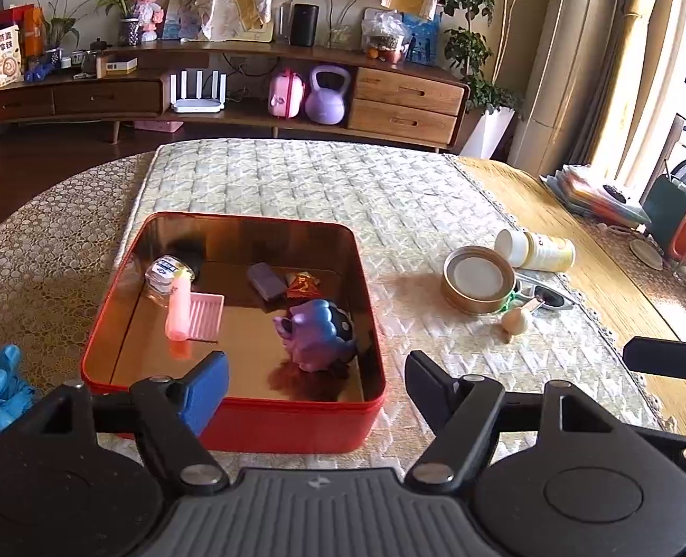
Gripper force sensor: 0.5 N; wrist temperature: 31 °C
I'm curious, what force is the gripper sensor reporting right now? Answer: The gripper force sensor is reporting 0.5 N.
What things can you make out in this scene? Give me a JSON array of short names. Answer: ["red square container", "purple and blue animal-shaped toy", "pink ribbed item with a handle", "small red wrapped item", "round tin", "white and yellow bottle", "quilted table cover", "white router", "purple kettlebell", "wooden cabinet", "potted plants", "curtain", "black gripper"]
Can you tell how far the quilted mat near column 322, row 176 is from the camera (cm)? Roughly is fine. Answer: 55
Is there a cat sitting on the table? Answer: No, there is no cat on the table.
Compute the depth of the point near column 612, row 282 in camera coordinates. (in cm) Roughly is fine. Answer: 49
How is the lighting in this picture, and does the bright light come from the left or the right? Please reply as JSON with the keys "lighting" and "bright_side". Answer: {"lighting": "bright daylight", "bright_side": "right"}
